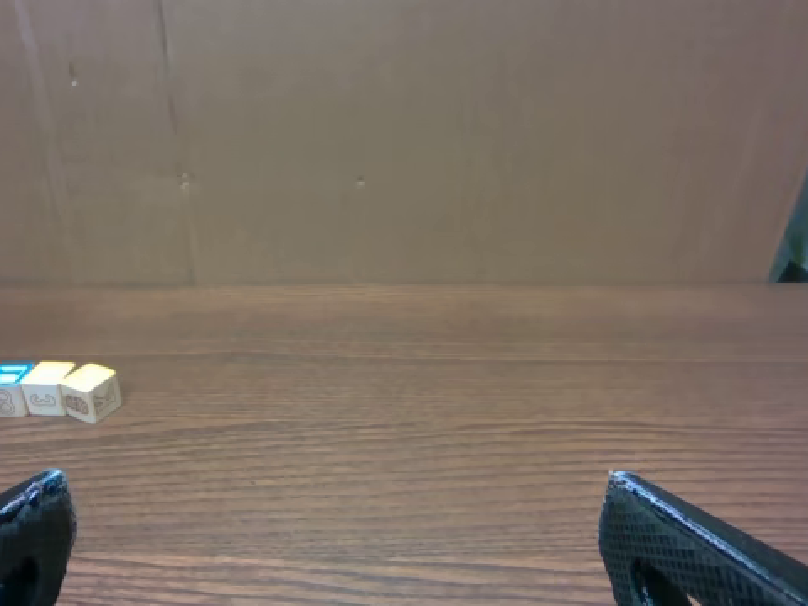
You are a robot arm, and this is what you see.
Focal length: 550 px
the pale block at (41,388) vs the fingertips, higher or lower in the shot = higher
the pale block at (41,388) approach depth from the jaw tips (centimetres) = 27
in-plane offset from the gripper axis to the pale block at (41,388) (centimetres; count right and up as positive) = [-22, -16]
